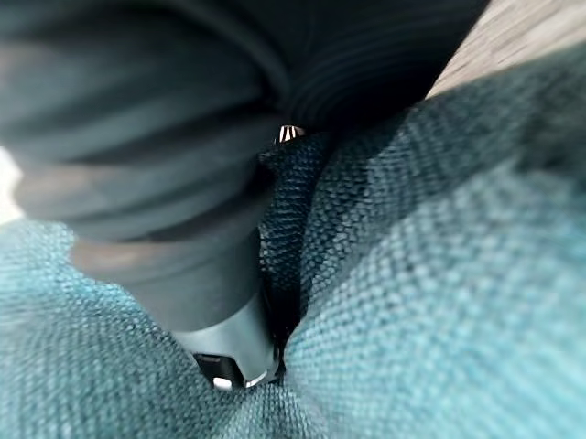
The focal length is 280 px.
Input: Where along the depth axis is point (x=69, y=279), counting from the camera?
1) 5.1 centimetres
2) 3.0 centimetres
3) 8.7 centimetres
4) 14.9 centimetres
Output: 3
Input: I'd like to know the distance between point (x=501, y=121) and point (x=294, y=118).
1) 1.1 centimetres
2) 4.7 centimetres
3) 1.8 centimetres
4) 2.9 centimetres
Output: 2
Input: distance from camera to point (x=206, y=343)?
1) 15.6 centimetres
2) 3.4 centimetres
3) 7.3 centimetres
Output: 3
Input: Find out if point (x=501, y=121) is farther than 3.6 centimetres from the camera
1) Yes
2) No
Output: 1
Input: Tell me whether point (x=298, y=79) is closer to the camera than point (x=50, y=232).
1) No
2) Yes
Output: 2
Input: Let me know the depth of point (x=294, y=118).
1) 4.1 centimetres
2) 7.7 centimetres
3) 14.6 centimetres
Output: 2
